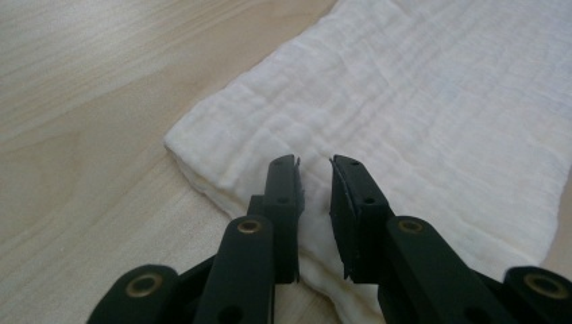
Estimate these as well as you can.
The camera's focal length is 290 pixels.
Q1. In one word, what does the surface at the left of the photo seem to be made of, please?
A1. Wood

Q2. Estimate the distance that separates the spot at (x=502, y=83) and the cloth at (x=417, y=115). (Unit: cm)
A2. 7.4 cm

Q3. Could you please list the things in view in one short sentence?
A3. A folded white cloth on a light wood-grain surface and a pair of black gripper fingers are in view.

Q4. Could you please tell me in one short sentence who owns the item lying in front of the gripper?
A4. I'm sorry, but I can't tell who owns it from the photo.

Q5. Please tell me whether the spot at (x=502, y=83) or the cloth at (x=417, y=115) is farther from the camera.
A5. the spot at (x=502, y=83)

